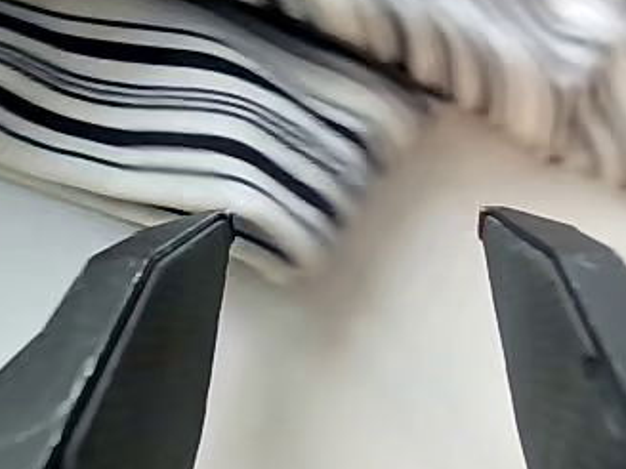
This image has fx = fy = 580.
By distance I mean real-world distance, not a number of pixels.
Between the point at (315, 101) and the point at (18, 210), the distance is 5.9 centimetres.
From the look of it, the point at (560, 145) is 16.1 centimetres from the camera.
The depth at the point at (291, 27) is 12.4 centimetres.
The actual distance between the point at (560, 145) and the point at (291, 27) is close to 8.7 centimetres.
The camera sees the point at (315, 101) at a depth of 11.9 centimetres.
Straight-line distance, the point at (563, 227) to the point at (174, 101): 7.4 centimetres.
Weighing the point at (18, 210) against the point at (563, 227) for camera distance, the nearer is the point at (563, 227).
